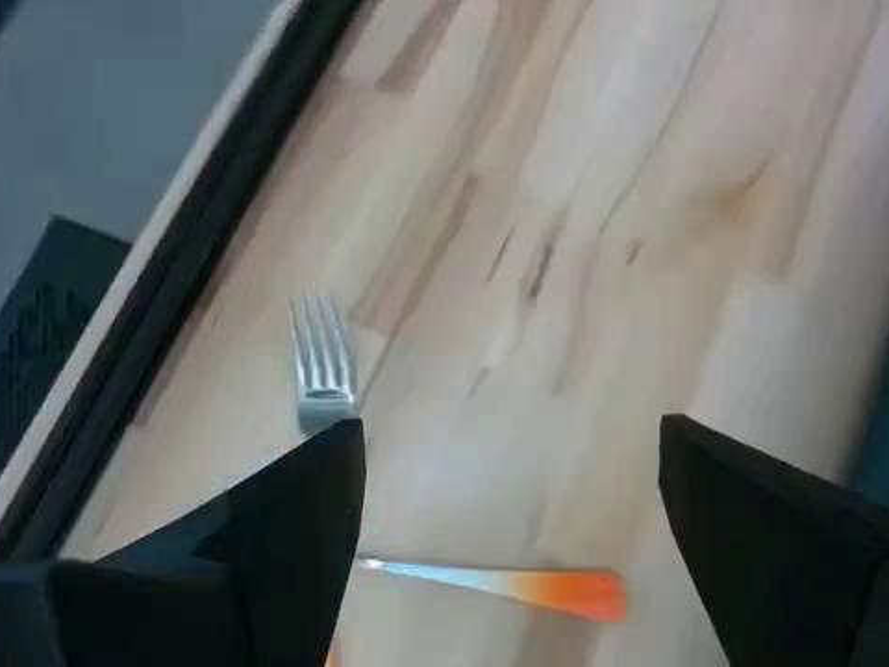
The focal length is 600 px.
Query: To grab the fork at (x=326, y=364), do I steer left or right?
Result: left
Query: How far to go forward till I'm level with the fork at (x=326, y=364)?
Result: 15.6 cm
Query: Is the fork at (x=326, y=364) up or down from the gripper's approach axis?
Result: down
